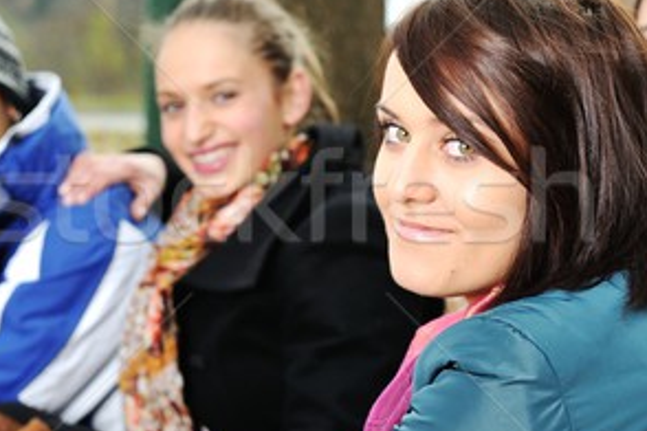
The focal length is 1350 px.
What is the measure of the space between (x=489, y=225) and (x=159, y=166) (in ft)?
4.94

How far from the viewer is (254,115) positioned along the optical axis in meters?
3.11

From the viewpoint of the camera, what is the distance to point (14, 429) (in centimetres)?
270

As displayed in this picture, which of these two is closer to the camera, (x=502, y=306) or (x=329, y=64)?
(x=502, y=306)

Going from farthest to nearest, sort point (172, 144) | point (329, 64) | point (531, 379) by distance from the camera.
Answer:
point (329, 64) → point (172, 144) → point (531, 379)

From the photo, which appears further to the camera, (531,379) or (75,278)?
(75,278)

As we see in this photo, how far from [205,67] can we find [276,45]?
185mm

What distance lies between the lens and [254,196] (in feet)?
9.69

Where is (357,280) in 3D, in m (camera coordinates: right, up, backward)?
(0.07, -0.13, -2.67)

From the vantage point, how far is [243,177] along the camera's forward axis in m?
3.07

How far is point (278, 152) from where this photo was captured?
3059mm

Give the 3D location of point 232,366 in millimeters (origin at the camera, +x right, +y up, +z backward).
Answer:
(-191, -314, -2818)

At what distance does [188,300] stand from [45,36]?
16.1m

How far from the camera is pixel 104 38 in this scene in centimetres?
1782

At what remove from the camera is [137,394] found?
2882 mm

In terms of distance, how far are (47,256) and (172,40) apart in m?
0.62

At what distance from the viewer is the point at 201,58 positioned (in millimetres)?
3097

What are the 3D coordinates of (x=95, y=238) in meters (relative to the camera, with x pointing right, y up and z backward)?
(-0.49, -0.05, -2.92)

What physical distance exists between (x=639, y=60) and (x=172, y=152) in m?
1.62

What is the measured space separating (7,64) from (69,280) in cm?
66

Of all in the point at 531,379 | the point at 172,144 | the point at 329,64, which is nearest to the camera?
the point at 531,379

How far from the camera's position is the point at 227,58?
3.10m

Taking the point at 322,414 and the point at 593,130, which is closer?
the point at 593,130
